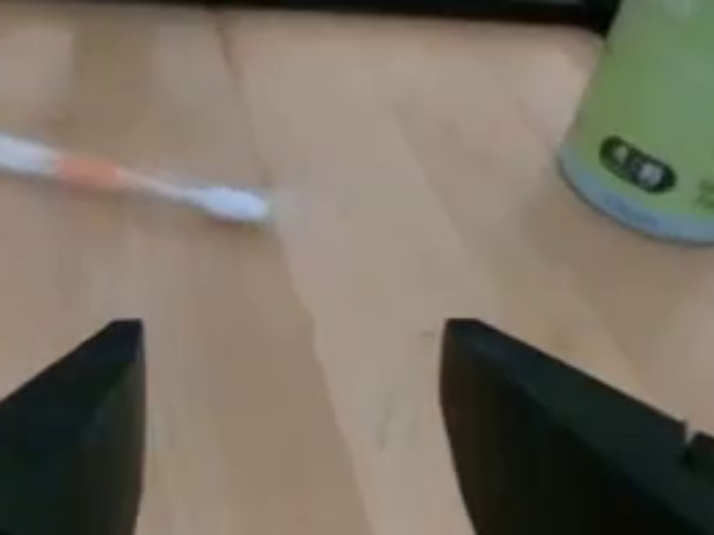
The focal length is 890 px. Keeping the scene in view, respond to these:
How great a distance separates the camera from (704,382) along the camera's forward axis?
42.4 cm

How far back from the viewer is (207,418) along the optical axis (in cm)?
34.0

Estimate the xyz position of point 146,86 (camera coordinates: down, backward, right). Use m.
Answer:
(-0.106, -0.504, -0.123)

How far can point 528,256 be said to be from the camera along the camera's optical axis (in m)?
0.47

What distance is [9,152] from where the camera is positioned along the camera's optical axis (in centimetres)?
42.7

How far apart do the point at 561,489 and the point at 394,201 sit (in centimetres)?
39.6

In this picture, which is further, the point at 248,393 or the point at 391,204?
the point at 391,204

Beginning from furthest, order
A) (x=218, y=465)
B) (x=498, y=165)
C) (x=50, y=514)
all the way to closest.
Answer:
(x=498, y=165), (x=218, y=465), (x=50, y=514)

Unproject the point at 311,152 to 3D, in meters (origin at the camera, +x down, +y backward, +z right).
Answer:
(-0.064, -0.493, -0.027)

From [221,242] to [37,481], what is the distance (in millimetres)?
358

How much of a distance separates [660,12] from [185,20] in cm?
29.2

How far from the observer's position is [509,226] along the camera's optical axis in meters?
0.48

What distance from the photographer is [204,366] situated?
0.36 m

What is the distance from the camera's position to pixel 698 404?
0.41 metres

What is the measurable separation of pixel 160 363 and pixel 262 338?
0.152 ft

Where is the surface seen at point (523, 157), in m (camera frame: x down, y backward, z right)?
(-0.065, -0.536, 0.093)

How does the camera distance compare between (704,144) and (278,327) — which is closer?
(278,327)

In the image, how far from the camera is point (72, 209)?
0.41m

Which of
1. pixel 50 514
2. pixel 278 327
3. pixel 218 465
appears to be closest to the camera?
pixel 50 514

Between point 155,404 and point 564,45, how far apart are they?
45.5cm

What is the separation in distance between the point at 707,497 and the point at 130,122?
1.450 feet

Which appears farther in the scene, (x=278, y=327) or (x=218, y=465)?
(x=278, y=327)

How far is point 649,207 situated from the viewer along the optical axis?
490 mm
